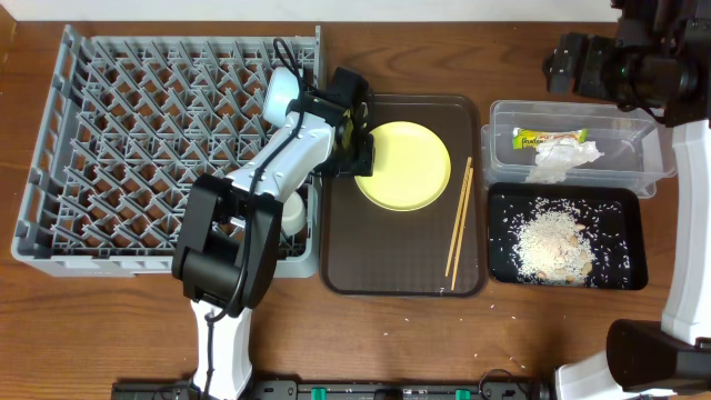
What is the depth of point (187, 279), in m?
0.53
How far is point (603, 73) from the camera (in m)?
0.56
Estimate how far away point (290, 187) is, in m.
0.59
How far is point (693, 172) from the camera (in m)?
0.42
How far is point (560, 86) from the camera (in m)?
0.59
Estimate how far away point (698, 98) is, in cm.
40.3
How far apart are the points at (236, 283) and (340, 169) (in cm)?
36.8
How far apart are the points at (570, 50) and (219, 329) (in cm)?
50.6
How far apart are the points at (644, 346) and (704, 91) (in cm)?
21.8
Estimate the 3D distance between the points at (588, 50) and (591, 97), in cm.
5.1
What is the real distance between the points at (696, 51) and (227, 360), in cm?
57.1
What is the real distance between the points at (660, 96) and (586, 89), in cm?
13.4
